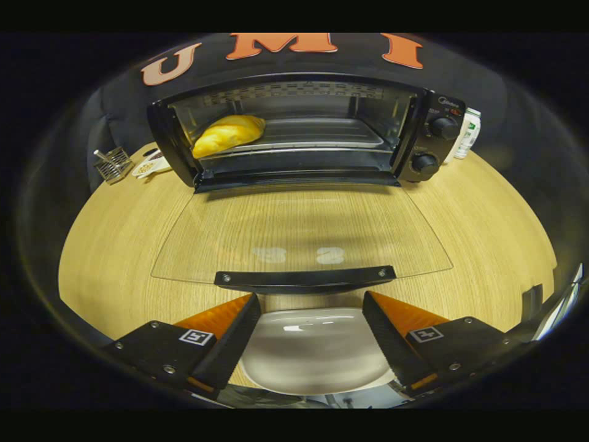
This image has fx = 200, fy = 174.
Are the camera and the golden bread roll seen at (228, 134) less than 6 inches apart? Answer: no
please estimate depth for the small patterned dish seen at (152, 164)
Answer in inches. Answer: about 16.2 inches
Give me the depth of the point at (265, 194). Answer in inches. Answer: about 11.8 inches
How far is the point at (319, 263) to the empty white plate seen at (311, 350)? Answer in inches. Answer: about 4.3 inches
